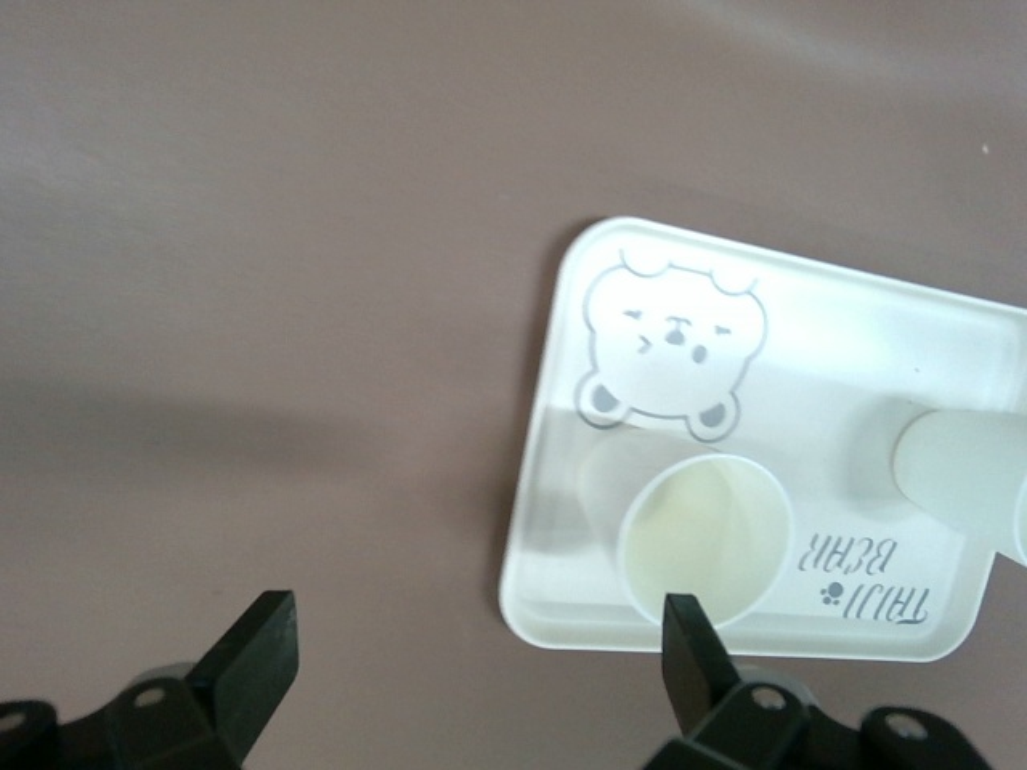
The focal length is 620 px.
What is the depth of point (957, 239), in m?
0.344
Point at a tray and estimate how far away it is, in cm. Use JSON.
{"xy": [822, 356], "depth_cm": 33.5}
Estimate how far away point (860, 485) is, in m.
0.357
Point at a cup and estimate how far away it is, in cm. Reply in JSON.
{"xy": [690, 520], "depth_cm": 33.4}
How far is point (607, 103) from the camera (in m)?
0.288
